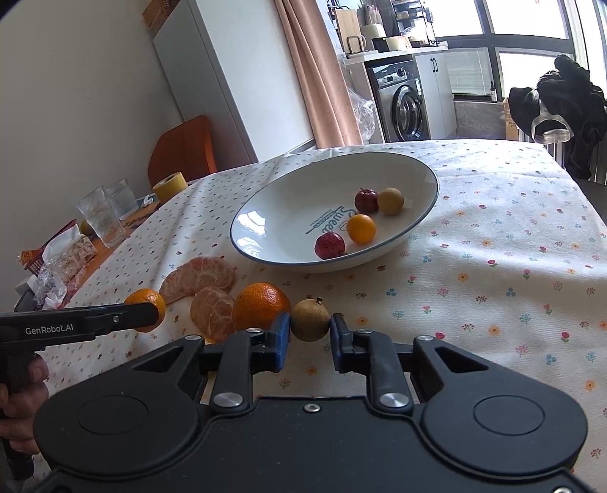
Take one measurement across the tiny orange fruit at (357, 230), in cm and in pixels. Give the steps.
Real size ≈ 2.4 cm
Opposite edges: (348, 235), (374, 222)
Size in pixels = √((374 − 348)² + (235 − 222)²) = 29 px
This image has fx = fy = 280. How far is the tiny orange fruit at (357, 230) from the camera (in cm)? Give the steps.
Distance from the camera = focal length × real size / size in pixels = 280 × 2.4 / 29 = 23.2 cm
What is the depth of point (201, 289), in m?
0.262
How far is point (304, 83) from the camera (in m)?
1.100
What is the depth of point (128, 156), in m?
1.140
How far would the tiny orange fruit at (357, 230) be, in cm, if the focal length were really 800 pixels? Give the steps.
Distance from the camera = focal length × real size / size in pixels = 800 × 2.4 / 29 = 66.2 cm
